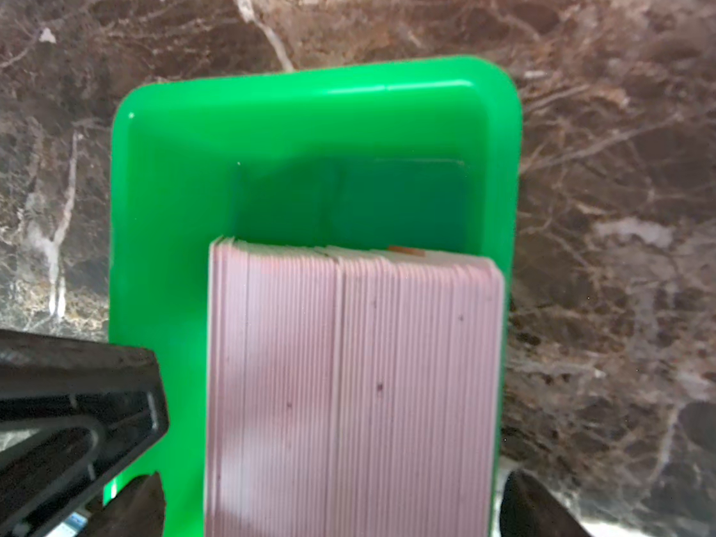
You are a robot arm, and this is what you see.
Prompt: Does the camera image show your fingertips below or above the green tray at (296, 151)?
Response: Below

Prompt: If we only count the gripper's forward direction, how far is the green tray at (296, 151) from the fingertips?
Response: Roughly 62 mm

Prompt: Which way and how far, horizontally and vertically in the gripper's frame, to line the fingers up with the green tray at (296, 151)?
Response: Left 10 mm and up 55 mm

